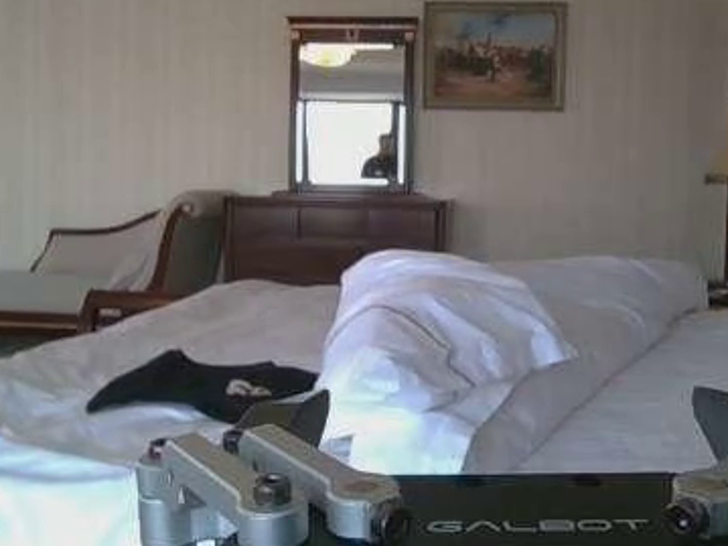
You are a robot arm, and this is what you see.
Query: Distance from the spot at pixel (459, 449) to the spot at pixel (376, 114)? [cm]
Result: Best guess: 355.4 cm.
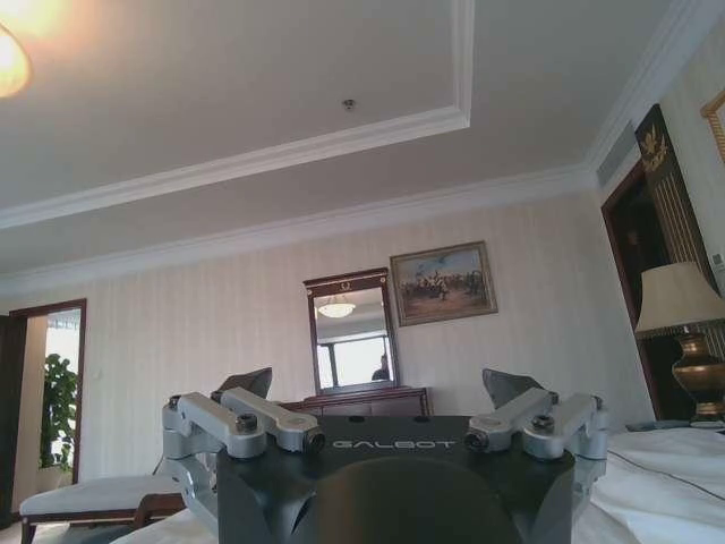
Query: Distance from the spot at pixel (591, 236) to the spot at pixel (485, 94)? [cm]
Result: Best guess: 153.6 cm.
